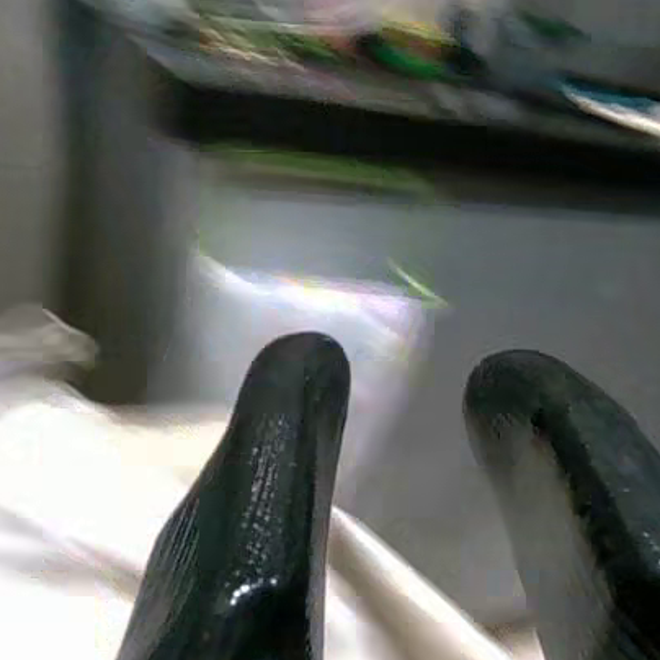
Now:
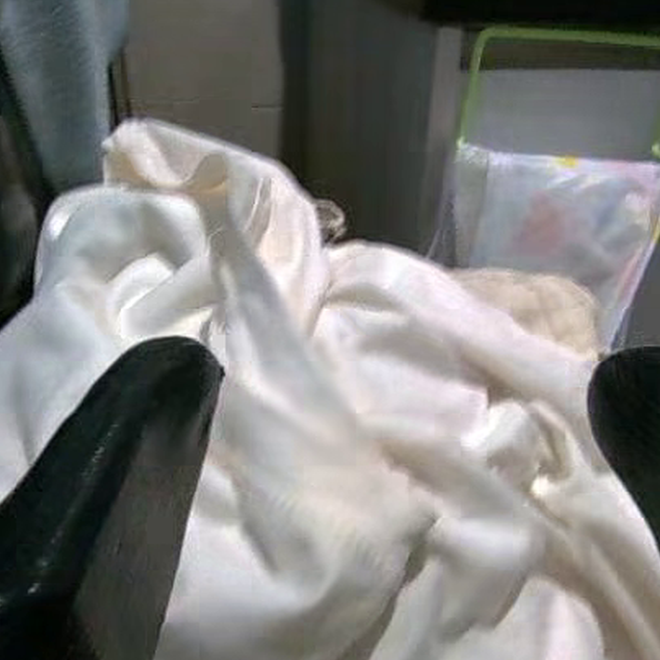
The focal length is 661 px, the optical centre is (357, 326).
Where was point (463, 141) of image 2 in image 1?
[204, 256]
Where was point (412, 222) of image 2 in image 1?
[160, 337]
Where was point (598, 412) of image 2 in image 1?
on the gripper
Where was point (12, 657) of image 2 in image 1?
on the gripper
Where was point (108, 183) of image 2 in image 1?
out of view
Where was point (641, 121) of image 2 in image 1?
[385, 250]
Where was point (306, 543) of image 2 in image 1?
out of view
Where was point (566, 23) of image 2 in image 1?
[310, 159]
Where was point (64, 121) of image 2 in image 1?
out of view
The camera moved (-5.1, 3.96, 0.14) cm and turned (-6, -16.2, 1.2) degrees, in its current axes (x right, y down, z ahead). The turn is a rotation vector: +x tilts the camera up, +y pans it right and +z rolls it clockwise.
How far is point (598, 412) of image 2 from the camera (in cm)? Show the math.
In image 1: it moves with the camera, so can't triangulate
Depth by eye ≈ 10.5 cm
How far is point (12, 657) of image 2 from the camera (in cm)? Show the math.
In image 1: it moves with the camera, so can't triangulate
Depth by eye ≈ 5.4 cm
